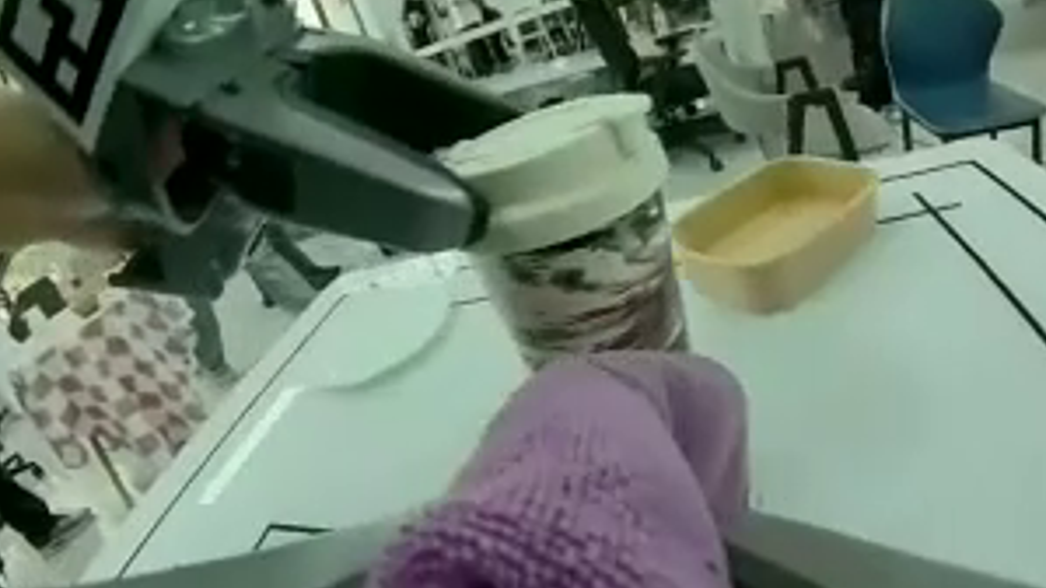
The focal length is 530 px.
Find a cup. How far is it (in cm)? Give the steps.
Location: (578, 271)
Edge pixels: (478, 268), (662, 214)
Span in the image = sqrt((662 - 478)^2 + (268 - 214)^2) = 192 px
True span ≈ 6.9 cm
Distance from the camera = focal length * true span / span in the image = 530 * 6.9 / 192 = 19.0 cm
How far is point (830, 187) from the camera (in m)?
0.45
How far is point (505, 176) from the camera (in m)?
0.17
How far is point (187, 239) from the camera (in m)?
0.19
